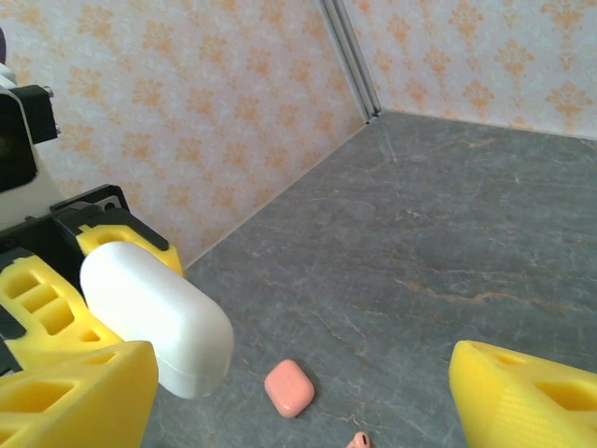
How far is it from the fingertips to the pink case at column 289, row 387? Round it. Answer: ~13 in
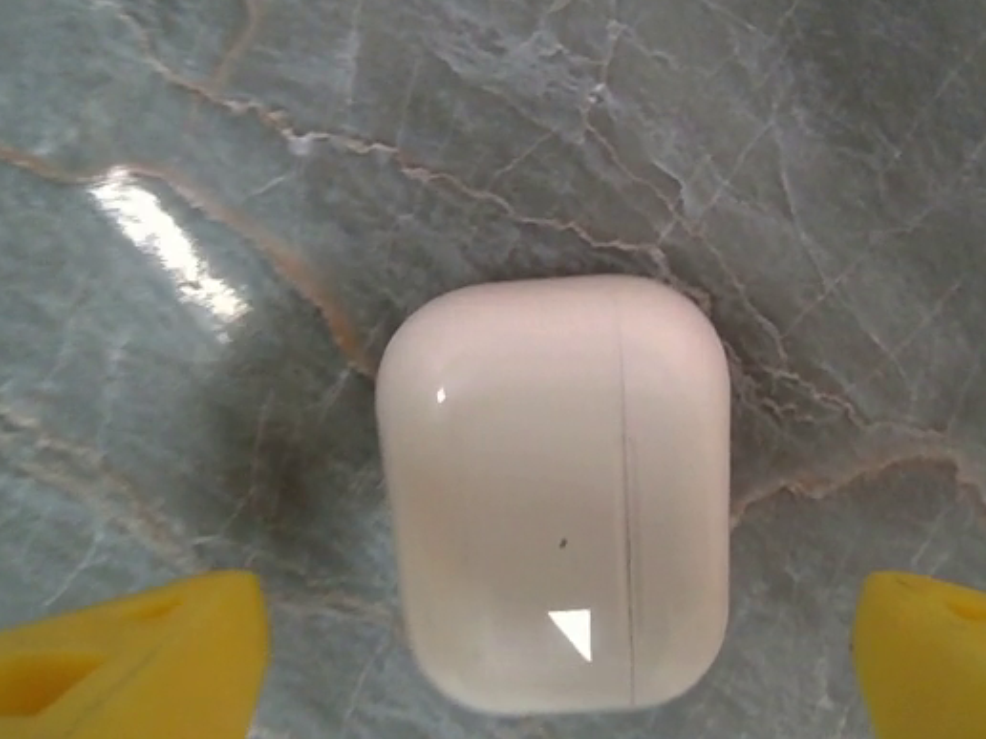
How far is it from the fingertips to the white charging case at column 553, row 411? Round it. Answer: ~1 in
